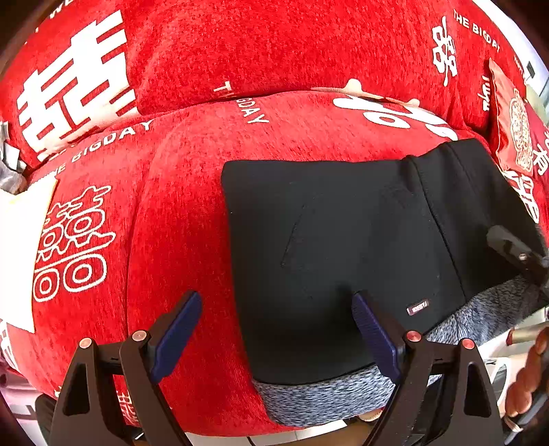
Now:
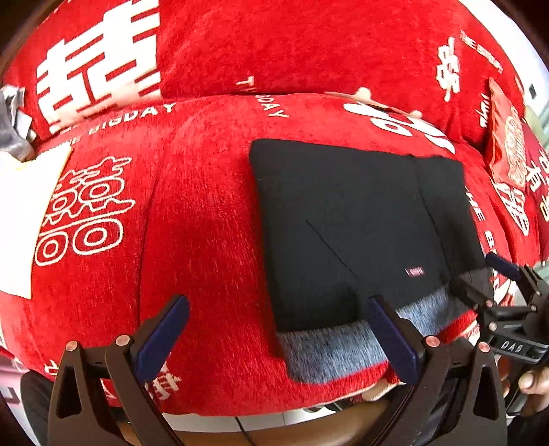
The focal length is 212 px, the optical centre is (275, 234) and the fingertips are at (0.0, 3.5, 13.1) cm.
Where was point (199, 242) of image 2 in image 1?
[174, 279]
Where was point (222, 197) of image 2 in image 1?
[193, 228]
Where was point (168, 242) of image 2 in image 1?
[147, 279]
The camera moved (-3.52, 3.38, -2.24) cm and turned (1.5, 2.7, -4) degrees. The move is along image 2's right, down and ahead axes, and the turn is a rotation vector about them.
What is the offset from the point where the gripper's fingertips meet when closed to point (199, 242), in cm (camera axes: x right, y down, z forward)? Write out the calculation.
Same point in image 1: (174, 279)
Lens distortion: too large to triangulate
Depth by eye ≈ 20.9 cm
Right of the camera ≈ -7.9 cm
Down from the camera ≈ 0.8 cm
Offset = (right, down, depth) − fingertips = (-7.9, 0.8, 20.9) − (0.0, 3.5, 13.1) = (-7.9, -2.7, 7.8) cm
If I closed now, would that point be between the fingertips? no
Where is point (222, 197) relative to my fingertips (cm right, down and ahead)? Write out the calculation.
Same point in image 1: (193, 228)
Lens distortion: small
With the camera's turn undone = (193, 228) rotated by (-1.5, -2.7, 4) degrees = (182, 227)
Shift in x = 182 − 222 = -40 px
Pixels from centre = 182 − 275 = -93 px
Depth = (focal length × move right − pixels from centre × move ahead) / shift = (212 × (-3.52) − (-93) × (-2.24)) / (-40) = (-746.24 − 208.32) / (-40) = -954.56 / (-40) = 23.9 cm
Right of the camera ≈ -6.3 cm
Down from the camera ≈ -4.3 cm
Offset = (right, down, depth) − fingertips = (-6.3, -4.3, 23.9) − (0.0, 3.5, 13.1) = (-6.3, -7.8, 10.8) cm
If I closed now, would that point be between the fingertips? no
